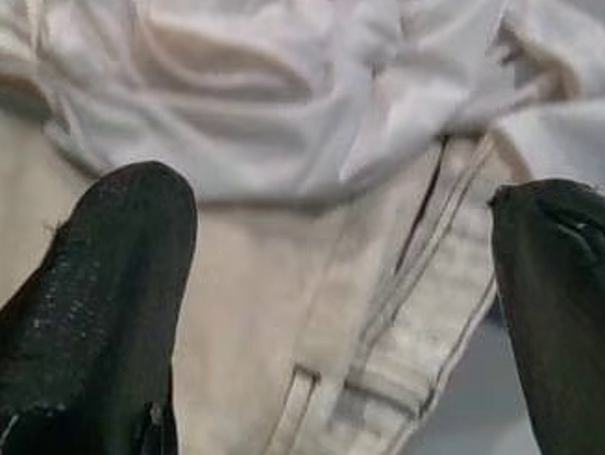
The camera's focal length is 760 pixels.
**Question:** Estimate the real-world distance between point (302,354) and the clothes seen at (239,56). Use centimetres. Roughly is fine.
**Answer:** 11 centimeters.

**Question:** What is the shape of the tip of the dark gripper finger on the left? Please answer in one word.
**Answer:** Rounded

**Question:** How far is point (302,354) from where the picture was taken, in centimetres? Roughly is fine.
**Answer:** 23 centimeters.

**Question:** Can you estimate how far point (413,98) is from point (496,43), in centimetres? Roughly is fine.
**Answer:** 5 centimeters.

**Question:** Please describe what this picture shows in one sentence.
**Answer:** The picture shows two dark gripper fingers positioned above a beige garment with stitched seams and a loosely folded piece of pale fabric.

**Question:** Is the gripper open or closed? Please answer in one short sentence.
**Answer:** The gripper is open.

